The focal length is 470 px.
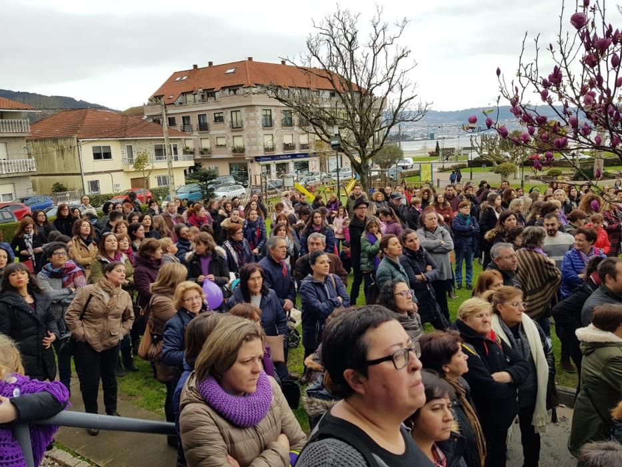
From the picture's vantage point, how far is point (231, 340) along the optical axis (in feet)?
8.51

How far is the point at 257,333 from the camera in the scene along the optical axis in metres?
2.72

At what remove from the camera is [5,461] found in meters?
2.29

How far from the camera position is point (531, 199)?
1002 centimetres

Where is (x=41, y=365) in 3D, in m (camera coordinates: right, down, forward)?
(-2.82, 1.39, 4.88)

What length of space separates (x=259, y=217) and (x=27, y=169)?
32587 millimetres

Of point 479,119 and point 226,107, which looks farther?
point 226,107

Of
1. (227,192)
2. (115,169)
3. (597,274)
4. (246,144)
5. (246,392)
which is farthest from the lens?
(246,144)

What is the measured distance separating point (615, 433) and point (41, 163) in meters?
47.2

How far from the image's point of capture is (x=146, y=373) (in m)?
6.30

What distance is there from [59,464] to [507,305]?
13.7 ft

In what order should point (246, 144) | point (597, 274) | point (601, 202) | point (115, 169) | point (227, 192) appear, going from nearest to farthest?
1. point (597, 274)
2. point (601, 202)
3. point (227, 192)
4. point (115, 169)
5. point (246, 144)

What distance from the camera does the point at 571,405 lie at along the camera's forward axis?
198 inches

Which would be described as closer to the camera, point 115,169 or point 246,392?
point 246,392

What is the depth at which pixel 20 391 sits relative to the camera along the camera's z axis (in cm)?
243

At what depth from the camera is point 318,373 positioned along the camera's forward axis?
3059 mm

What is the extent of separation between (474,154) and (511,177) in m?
17.9

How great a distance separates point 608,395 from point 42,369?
5.20m

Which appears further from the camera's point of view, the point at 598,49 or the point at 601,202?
the point at 601,202

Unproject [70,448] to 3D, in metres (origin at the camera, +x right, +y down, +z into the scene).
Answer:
(-2.38, 2.13, 4.60)

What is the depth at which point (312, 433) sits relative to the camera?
160 cm

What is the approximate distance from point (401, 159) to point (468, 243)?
4595 centimetres

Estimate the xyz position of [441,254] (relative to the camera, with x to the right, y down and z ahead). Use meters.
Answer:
(2.09, 0.34, 7.48)
